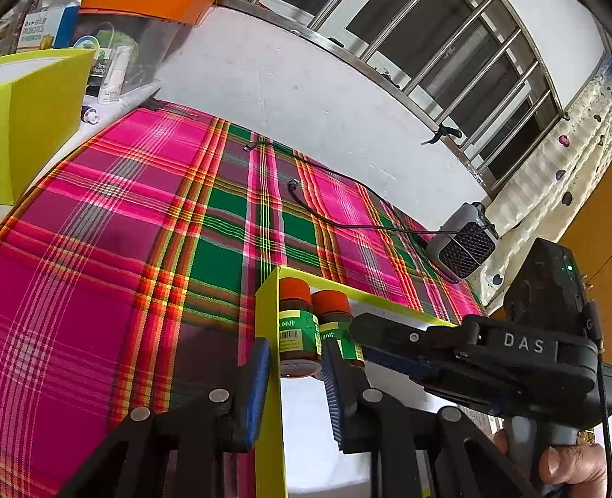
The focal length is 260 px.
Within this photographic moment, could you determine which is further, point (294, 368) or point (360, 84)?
point (360, 84)

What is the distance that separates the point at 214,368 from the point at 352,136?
615 millimetres

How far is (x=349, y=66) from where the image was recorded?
1.591 ft

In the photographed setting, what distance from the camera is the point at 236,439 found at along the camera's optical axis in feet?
0.194

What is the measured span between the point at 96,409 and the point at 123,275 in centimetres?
8.1

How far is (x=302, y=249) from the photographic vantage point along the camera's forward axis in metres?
0.247

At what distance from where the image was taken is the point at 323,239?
10.86 inches

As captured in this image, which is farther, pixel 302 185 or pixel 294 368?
pixel 302 185

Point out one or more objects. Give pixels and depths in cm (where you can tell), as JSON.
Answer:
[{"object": "yellow box", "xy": [12, 125]}, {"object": "small grey heater", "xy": [464, 245], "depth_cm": 40.8}, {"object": "black cable", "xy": [346, 226]}]

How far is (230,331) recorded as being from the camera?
0.150 meters

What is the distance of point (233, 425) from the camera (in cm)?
6.3

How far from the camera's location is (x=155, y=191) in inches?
7.57

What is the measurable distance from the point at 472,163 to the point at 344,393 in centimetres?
95.7

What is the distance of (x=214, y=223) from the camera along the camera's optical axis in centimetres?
20.5

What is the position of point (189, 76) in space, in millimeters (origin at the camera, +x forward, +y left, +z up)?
(434, 240, 376)

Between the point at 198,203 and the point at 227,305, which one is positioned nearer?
the point at 227,305

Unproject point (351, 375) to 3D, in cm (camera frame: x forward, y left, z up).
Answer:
(8.7, -1.7, -4.6)

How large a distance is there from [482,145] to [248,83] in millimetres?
801
